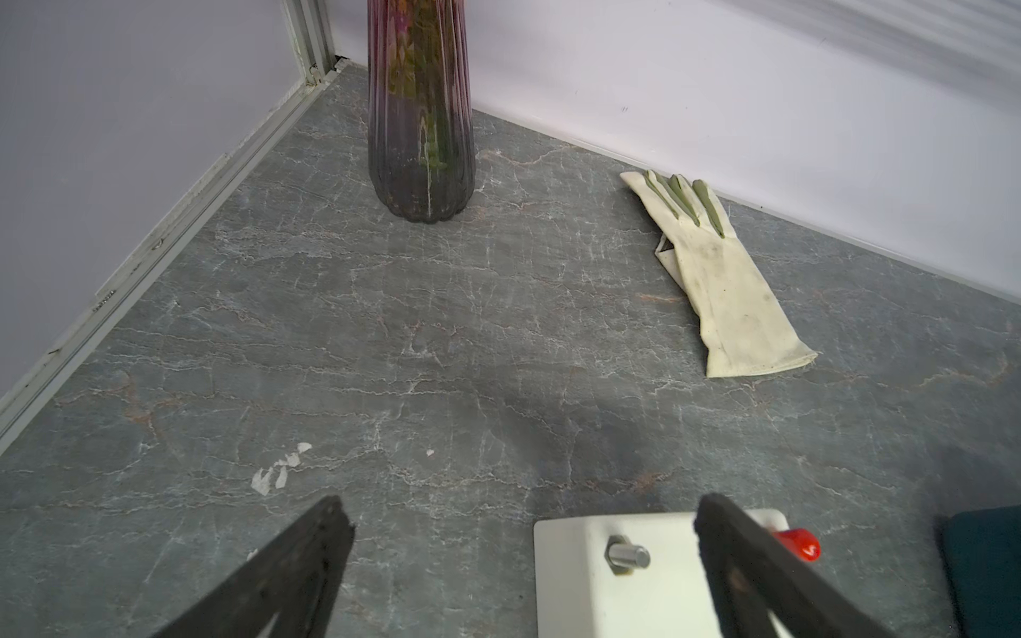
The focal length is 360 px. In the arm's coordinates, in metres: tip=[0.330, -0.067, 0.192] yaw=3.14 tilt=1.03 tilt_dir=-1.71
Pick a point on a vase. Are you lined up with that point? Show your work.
Vase: at (420, 105)
Where the gripper would land if lowered straight down: (457, 536)
Error right in the picture: about -0.059 m
Error up in the picture: about 0.271 m
Picture right, in the arm's axes = (cos(yaw), sin(yaw)) = (cos(3.14), sin(3.14)) = (-1.000, 0.002)
Picture up, in the arm's axes = (-sin(yaw), cos(yaw)) = (-0.002, -1.000)
Move = error right * picture right + error up * picture up = -0.059 * (-1.000, 0.002) + 0.271 * (-0.002, -1.000) = (0.058, -0.271) m
Goal = tip + move = (0.330, -0.067) + (0.058, -0.271) = (0.388, -0.338) m
Length of the move = sqrt(0.058^2 + (-0.271)^2) = 0.277 m
Lined up (within 0.02 m)? 0.277 >= 0.02, so no
